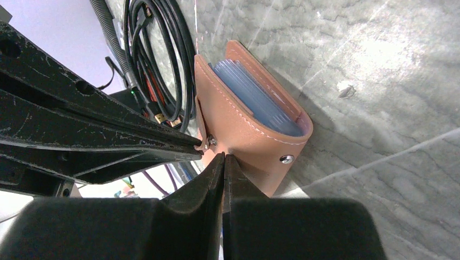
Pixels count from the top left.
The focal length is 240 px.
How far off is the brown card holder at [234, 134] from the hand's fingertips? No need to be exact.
3 cm
